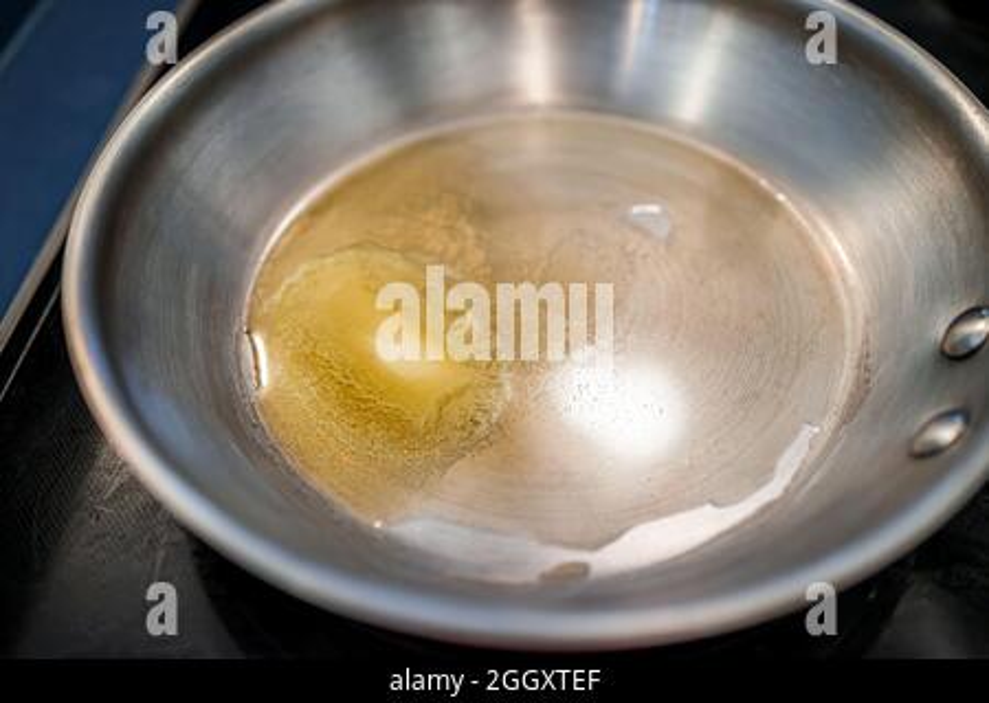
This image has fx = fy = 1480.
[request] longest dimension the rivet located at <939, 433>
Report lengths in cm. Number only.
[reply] 1.6
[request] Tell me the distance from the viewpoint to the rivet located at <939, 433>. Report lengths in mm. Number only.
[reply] 342
